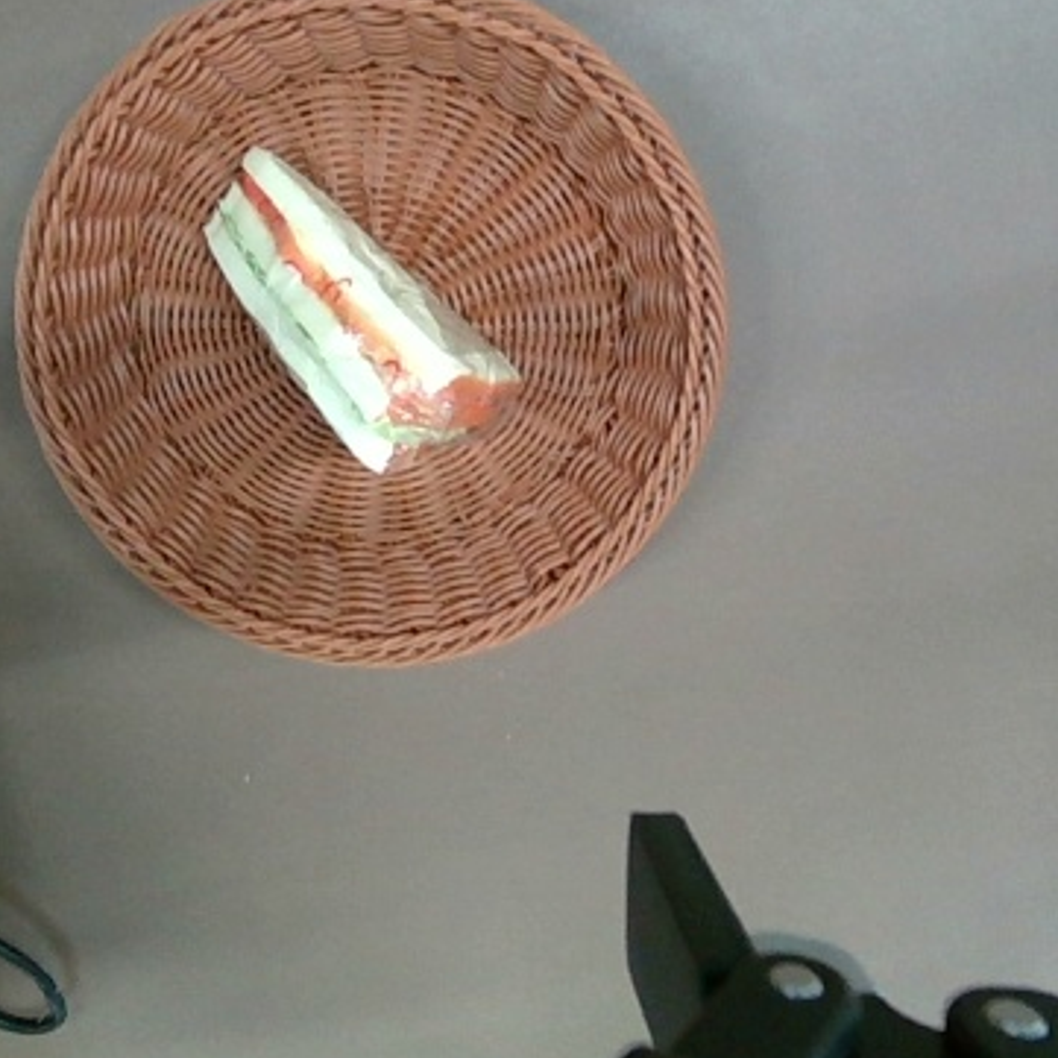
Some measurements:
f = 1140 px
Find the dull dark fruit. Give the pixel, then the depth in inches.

I don't see any dull dark fruit in this image.

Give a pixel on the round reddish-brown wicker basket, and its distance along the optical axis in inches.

[104, 397], 19.6 inches

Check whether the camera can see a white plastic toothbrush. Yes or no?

No.

